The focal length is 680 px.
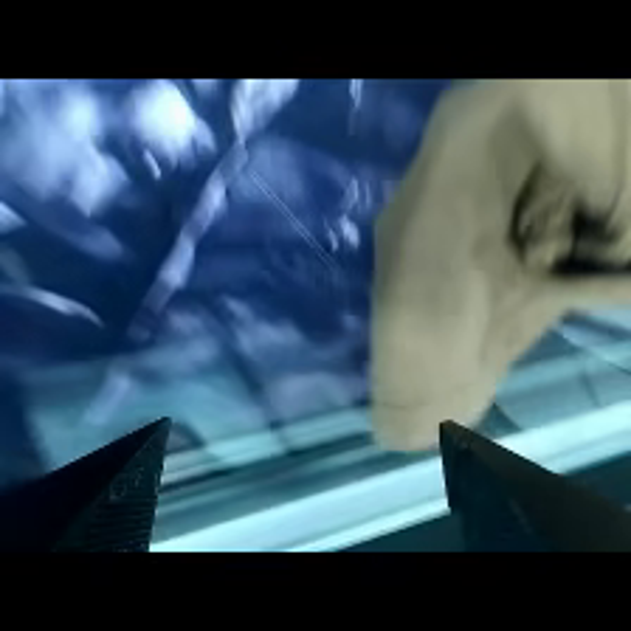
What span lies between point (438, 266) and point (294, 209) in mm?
62

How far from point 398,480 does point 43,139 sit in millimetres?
230

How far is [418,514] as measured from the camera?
1.174 feet

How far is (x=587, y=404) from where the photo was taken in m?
0.365

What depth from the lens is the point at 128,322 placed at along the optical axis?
0.228 m

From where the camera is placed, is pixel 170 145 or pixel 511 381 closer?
pixel 170 145

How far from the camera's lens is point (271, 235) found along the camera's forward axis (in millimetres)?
233

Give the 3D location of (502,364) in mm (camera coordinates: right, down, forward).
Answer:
(95, 17, 309)

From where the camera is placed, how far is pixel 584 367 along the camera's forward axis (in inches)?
13.62

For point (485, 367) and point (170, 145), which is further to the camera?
point (485, 367)

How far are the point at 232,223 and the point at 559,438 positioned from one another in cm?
24.2

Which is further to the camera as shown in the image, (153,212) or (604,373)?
(604,373)

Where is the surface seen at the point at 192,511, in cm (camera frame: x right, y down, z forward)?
(-4.3, 7.8, 28.7)

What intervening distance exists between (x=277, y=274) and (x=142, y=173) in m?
0.062

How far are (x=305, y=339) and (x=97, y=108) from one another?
11.5 centimetres

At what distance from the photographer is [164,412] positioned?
0.254 m

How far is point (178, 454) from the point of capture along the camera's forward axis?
26.7 cm

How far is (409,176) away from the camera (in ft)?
0.791

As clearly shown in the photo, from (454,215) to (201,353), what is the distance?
10.5 centimetres

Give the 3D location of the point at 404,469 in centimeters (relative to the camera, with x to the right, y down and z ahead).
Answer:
(5.3, 7.0, 33.2)

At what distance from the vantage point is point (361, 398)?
29.4 centimetres
